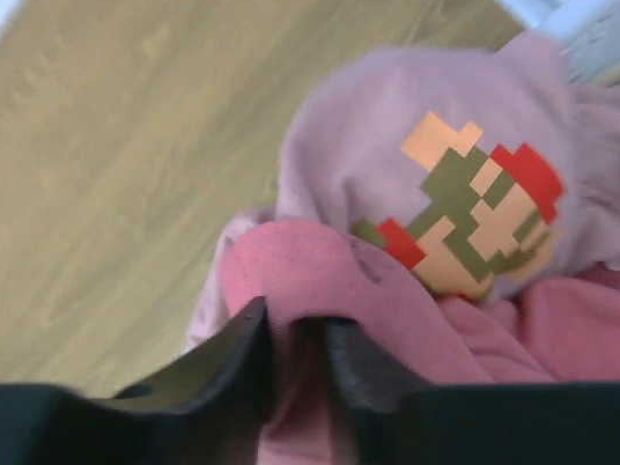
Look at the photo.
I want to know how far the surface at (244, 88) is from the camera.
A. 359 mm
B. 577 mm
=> A
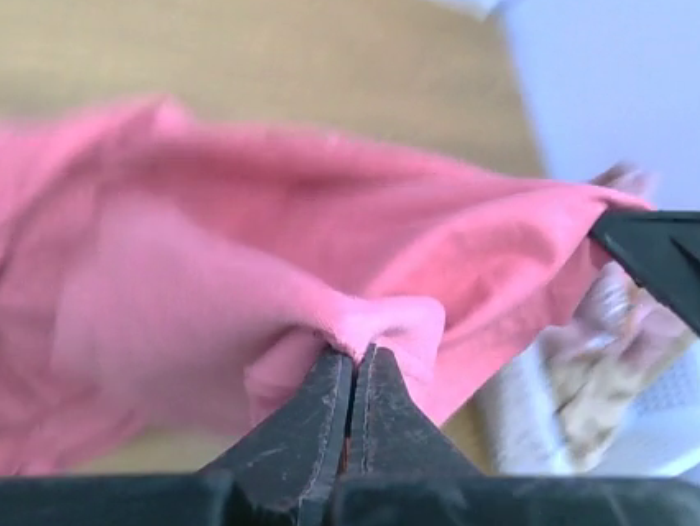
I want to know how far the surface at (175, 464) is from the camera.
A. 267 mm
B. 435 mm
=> B
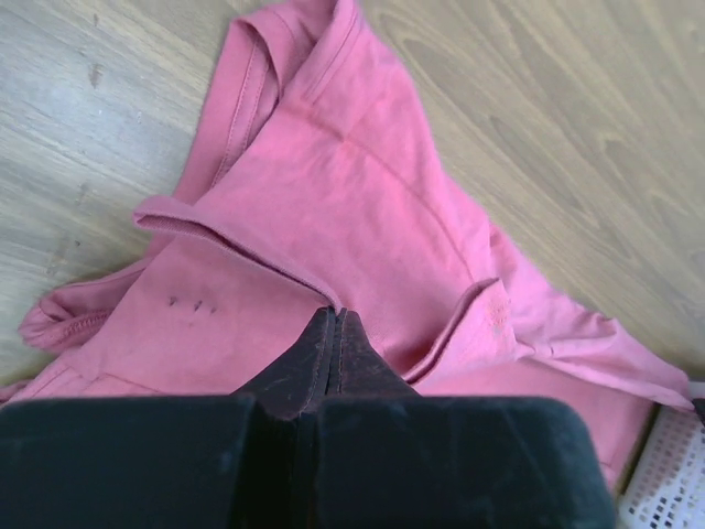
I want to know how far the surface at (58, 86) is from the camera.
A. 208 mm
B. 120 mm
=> A
